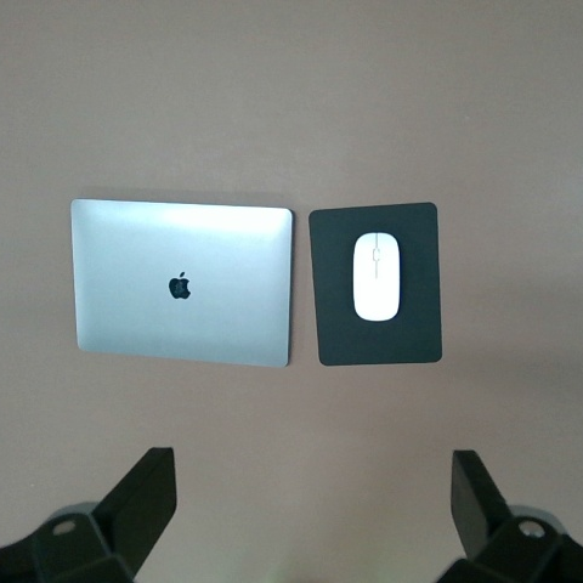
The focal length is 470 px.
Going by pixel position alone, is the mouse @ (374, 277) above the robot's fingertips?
Yes.

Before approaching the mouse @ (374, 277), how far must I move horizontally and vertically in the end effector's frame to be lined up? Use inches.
Right 2.0 in, then up 1.9 in.

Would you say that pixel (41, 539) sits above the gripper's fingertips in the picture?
No.

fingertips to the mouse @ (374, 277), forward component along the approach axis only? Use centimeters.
43.9 cm.

